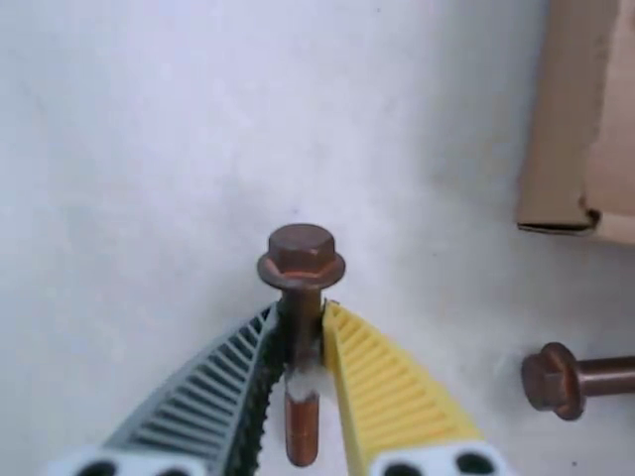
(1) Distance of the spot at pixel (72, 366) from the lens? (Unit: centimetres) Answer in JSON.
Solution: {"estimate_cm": 13.9}
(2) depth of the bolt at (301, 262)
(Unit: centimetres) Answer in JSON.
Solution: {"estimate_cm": 10.3}
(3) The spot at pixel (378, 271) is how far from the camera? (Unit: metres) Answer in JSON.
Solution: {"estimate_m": 0.133}
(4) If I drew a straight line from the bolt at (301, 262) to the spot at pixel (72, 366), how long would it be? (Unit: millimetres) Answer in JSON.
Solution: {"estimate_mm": 86}
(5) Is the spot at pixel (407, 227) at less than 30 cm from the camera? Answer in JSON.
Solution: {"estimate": true}
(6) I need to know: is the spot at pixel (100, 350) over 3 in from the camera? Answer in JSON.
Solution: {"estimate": true}
